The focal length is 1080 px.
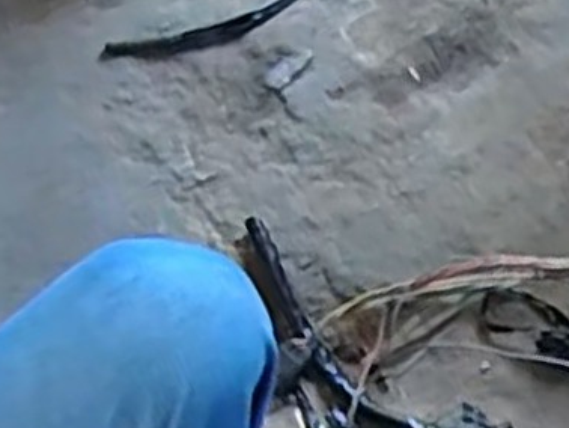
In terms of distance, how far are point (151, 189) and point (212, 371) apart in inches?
18.36

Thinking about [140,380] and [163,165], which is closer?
[140,380]

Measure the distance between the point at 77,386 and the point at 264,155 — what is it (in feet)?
1.655

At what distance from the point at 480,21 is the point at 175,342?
652 mm

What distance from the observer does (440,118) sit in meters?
0.964

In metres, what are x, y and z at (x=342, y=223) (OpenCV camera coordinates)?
(0.049, 0.008, 0.903)

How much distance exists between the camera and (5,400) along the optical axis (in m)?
0.467

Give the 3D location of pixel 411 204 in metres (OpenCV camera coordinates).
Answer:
(0.108, -0.008, 0.910)

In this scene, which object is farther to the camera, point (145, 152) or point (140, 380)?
point (145, 152)

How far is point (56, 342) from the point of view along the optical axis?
1.526 feet

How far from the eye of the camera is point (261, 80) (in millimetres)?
977

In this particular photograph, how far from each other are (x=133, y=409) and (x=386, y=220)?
48.5 centimetres

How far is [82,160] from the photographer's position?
3.036ft

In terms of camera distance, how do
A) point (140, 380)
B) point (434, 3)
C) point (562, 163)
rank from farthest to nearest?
point (434, 3) > point (562, 163) > point (140, 380)

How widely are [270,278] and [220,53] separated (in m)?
0.235

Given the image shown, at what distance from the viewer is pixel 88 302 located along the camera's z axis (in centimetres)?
46.8

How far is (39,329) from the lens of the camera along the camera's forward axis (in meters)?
0.474

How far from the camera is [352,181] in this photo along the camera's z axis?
921 mm

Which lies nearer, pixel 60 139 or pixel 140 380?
pixel 140 380

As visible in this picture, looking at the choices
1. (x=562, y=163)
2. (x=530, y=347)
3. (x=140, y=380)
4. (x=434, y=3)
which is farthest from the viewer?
(x=434, y=3)

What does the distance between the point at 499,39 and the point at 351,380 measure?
36.3 cm

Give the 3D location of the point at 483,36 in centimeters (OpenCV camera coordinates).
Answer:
(18.8, -16.7, 100.6)

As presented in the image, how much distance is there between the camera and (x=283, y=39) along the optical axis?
100.0cm
